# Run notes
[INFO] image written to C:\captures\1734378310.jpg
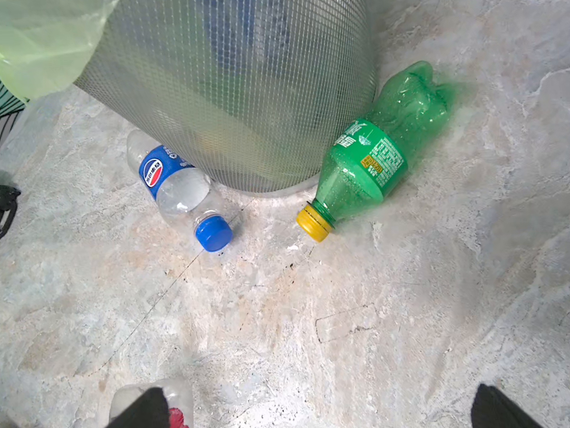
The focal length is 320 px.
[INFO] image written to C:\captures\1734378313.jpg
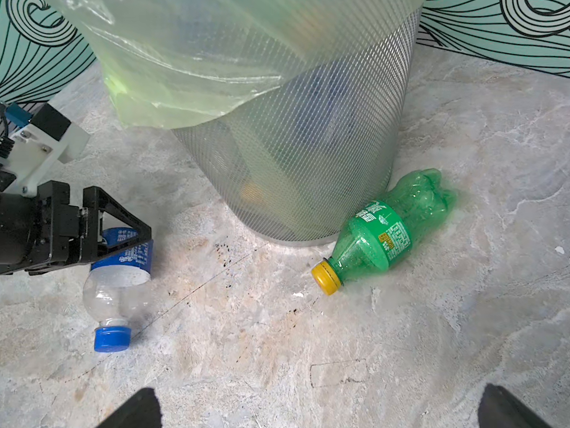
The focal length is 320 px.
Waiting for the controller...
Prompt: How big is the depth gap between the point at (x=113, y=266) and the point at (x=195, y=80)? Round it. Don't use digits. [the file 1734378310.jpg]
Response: twenty-one centimetres

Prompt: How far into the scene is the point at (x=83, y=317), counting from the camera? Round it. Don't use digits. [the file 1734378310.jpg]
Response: thirty-nine centimetres

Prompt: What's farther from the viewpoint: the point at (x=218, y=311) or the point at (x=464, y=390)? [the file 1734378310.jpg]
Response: the point at (x=218, y=311)

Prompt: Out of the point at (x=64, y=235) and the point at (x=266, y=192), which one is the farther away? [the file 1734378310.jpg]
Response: the point at (x=64, y=235)

